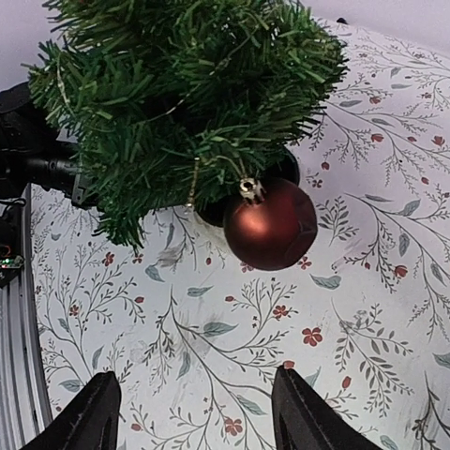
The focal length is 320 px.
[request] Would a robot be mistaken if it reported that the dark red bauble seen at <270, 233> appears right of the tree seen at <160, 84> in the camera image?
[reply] no
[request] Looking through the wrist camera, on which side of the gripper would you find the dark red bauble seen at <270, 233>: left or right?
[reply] right
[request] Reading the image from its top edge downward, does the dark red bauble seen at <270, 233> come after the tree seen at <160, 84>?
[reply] yes
